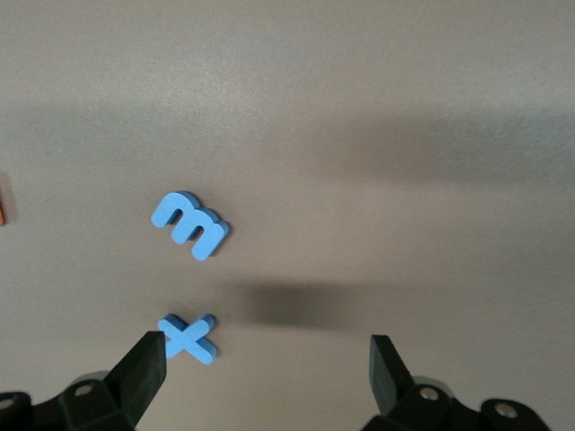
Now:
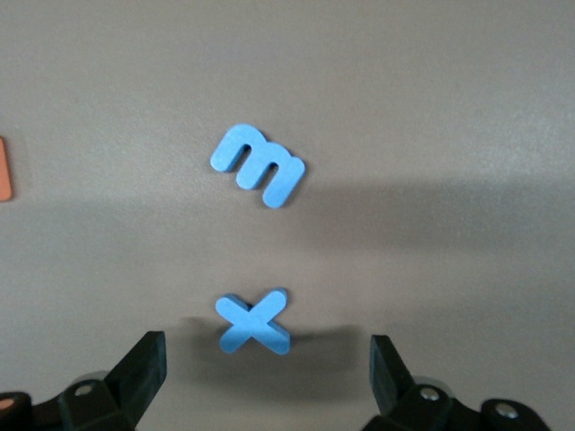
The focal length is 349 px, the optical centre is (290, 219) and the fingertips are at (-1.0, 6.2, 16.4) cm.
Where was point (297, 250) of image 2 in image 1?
[222, 290]
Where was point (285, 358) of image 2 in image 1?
[209, 366]
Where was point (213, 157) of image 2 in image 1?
[153, 217]
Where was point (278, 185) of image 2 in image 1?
[203, 244]
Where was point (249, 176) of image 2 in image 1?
[181, 234]
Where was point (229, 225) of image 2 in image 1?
[167, 267]
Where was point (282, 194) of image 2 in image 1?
[207, 251]
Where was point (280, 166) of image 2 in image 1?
[205, 229]
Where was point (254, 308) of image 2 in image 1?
[186, 330]
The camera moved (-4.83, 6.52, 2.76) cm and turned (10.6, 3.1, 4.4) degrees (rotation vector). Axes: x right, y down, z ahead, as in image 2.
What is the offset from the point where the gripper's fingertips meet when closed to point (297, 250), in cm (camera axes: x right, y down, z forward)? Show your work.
Match in image 1: (222, 290)
Lens distortion: small
Without the rotation = (222, 290) rotated by (-10.6, -3.1, -4.4) degrees = (206, 368)
Shift in y = 368 - 250 = 118 px
Pixels from centre = 368 - 219 = 149 px
Depth = (focal length * move down - pixels from centre * move ahead) / shift = (349 * 6.52 - 149 * 2.76) / 118 = (2275.48 - 411.24) / 118 = 1864.24 / 118 = 15.8 cm
Right of the camera = (x - centre x) * depth / focal length = (297 - 290) * 15.8 / 349 = 0.3 cm
Down from the camera = (y - centre y) * depth / focal length = (250 - 219) * 15.8 / 349 = 1.4 cm
From the fingertips = (right, down, depth) - fingertips = (0.3, 1.4, 15.8) - (-1.0, 6.2, 16.4) = (1.3, -4.8, -0.6) cm
Would closing now pinch that exact spot? no
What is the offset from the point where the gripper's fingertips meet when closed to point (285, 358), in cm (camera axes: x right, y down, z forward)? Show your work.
Match in image 1: (209, 366)
Lens distortion: small
Without the rotation = (209, 366) rotated by (-10.6, -3.1, -4.4) degrees = (195, 460)
Shift in y = 460 - 358 = 102 px
Pixels from centre = 460 - 219 = 241 px
Depth = (focal length * move down - pixels from centre * move ahead) / shift = (349 * 6.52 - 241 * 2.76) / 102 = (2275.48 - 665.16) / 102 = 1610.32 / 102 = 15.8 cm
Right of the camera = (x - centre x) * depth / focal length = (285 - 290) * 15.8 / 349 = -0.2 cm
Down from the camera = (y - centre y) * depth / focal length = (358 - 219) * 15.8 / 349 = 6.3 cm
From the fingertips = (right, down, depth) - fingertips = (-0.2, 6.3, 15.8) - (-1.0, 6.2, 16.4) = (0.8, 0.1, -0.6) cm
Would closing now pinch that exact spot? yes
